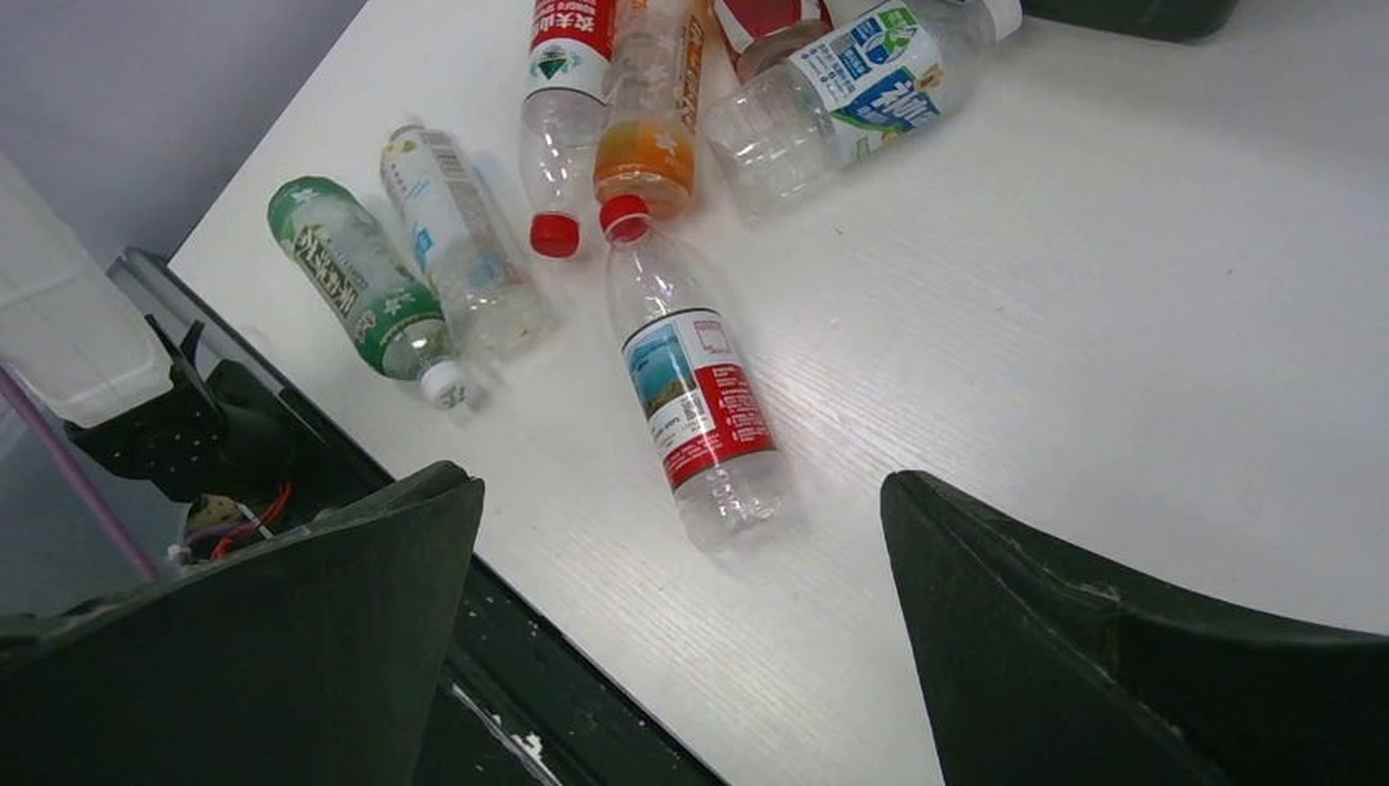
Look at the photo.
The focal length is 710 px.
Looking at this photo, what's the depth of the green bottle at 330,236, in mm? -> 492
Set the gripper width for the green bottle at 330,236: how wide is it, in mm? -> 56
